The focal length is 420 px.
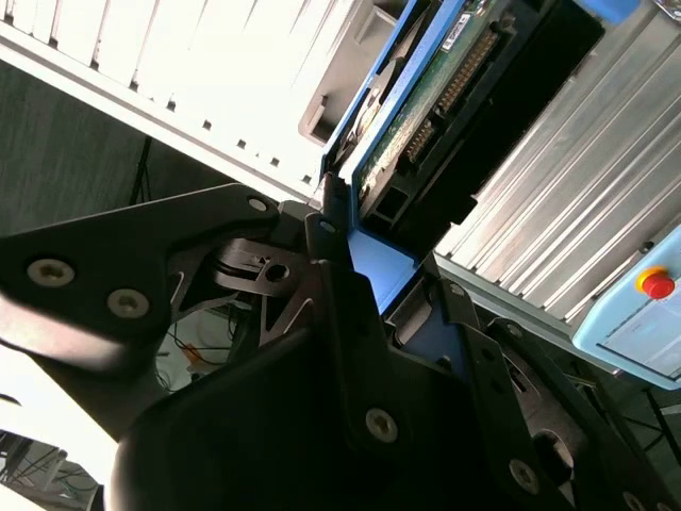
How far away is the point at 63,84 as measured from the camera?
1.371ft

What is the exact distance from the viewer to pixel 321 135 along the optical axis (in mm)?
409

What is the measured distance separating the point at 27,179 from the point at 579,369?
203.9 centimetres

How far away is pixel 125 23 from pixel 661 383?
2.602ft

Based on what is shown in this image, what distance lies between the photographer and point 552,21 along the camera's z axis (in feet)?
0.319

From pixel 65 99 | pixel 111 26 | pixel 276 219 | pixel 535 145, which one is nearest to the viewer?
pixel 276 219

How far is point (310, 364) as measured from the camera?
77 millimetres

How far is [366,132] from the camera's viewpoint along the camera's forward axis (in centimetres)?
16.7

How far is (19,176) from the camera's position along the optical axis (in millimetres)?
1287

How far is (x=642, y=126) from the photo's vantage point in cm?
43.5

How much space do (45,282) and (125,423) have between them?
0.025 m

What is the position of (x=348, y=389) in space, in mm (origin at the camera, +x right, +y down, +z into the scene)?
(2, 22, 69)

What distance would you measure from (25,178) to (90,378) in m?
1.561

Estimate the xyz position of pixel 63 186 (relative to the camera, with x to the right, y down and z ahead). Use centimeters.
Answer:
(-86.1, -20.6, 130.1)

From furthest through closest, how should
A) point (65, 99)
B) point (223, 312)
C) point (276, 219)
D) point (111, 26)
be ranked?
point (223, 312)
point (65, 99)
point (111, 26)
point (276, 219)

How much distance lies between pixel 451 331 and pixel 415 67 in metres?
0.084

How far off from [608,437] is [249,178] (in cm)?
42.4

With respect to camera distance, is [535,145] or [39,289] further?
[535,145]

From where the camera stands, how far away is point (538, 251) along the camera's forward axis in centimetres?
51.5

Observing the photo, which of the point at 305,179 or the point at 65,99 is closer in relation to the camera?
the point at 305,179

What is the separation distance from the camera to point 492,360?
0.315ft

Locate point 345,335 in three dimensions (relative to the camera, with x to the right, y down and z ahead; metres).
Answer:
(0.001, 0.015, 0.079)

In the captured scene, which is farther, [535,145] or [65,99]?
[65,99]
